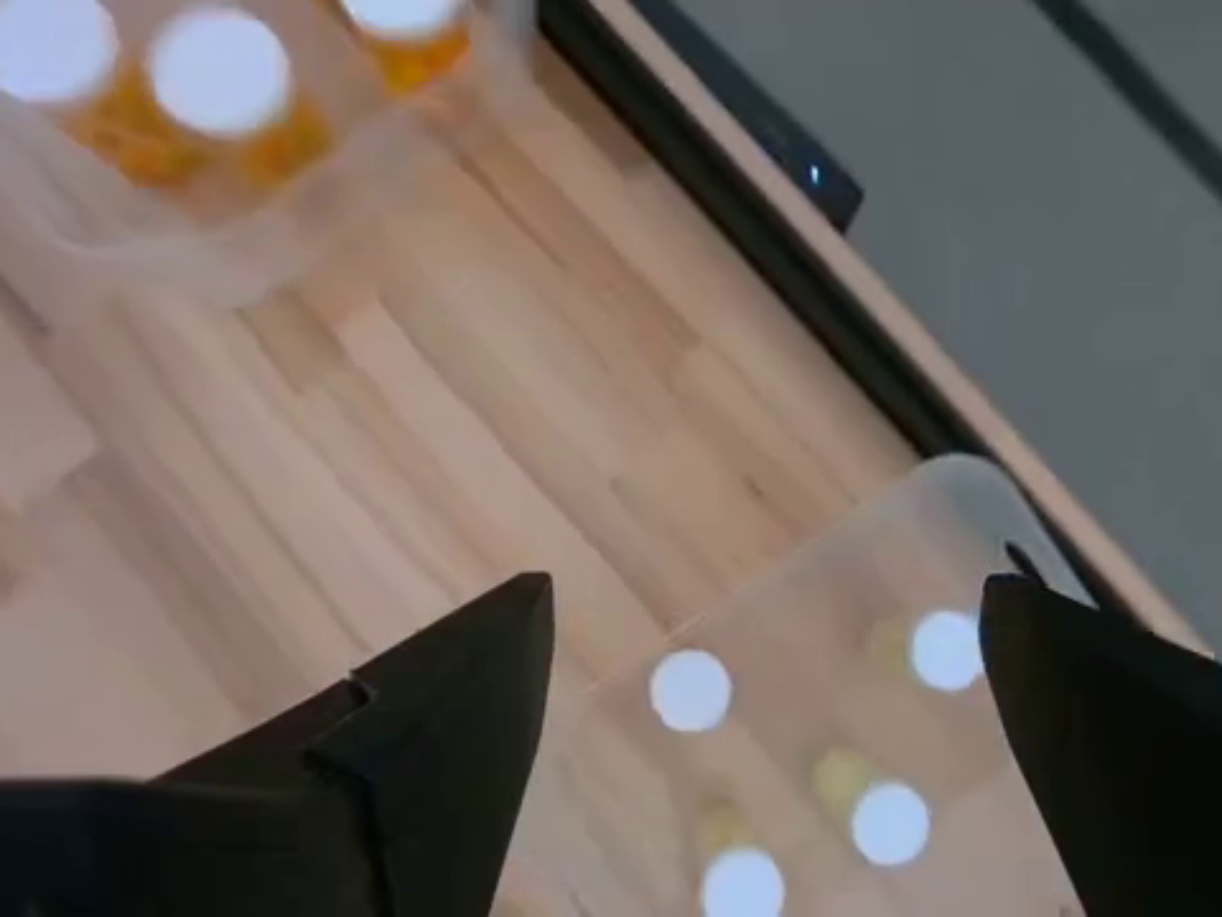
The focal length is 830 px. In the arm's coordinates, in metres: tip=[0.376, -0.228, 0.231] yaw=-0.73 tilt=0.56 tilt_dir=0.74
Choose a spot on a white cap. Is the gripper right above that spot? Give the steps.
White cap: at (222, 67)
Where the gripper would land: (694, 619)
Offset right in the picture ≈ -0.170 m
Offset up in the picture ≈ 0.186 m
Picture right, in the arm's axes = (cos(yaw), sin(yaw)) = (cos(-0.73), sin(-0.73)) = (0.745, -0.667)
Picture up, in the arm's axes = (-sin(yaw), cos(yaw)) = (0.667, 0.745)
Move = offset right × picture right + offset up × picture up = -0.170 × (0.745, -0.667) + 0.186 × (0.667, 0.745) = (-0.003, 0.252) m
Goal = tip + move = (0.376, -0.228) + (-0.003, 0.252) = (0.373, 0.024) m
Distance to move = √((-0.003)² + 0.252²) = 0.252 m
Lined up (within 0.02 m)? 0.252 ≥ 0.02, so no
